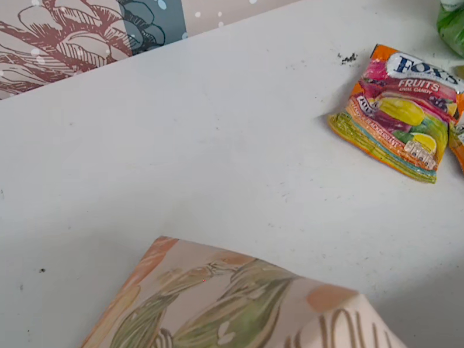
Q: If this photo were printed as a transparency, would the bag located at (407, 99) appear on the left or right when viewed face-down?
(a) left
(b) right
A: a
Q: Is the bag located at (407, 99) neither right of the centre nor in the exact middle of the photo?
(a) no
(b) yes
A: a
